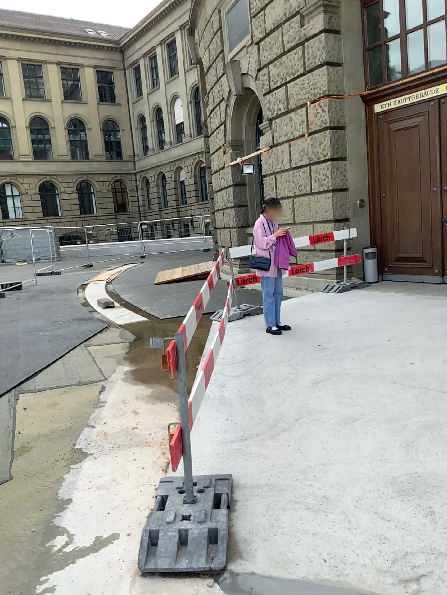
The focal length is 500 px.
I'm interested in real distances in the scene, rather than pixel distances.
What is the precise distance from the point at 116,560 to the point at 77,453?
4.28 ft

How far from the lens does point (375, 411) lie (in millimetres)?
3613

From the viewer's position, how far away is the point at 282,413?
12.2 ft

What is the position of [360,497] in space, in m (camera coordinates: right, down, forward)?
(0.72, 1.06, 2.61)

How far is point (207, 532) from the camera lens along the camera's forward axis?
7.50 feet

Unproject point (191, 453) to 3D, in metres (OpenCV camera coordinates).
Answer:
(-0.21, 0.99, 3.11)

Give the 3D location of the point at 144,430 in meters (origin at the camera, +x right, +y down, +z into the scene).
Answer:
(-0.62, 1.05, 3.87)

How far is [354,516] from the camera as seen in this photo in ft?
8.09

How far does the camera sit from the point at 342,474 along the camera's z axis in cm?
284

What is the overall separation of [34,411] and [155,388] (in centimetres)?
114

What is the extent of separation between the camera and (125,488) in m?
3.00

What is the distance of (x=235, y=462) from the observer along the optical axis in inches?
121

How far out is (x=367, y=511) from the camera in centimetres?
249

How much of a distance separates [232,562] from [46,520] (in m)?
1.13

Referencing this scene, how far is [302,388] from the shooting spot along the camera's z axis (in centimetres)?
418
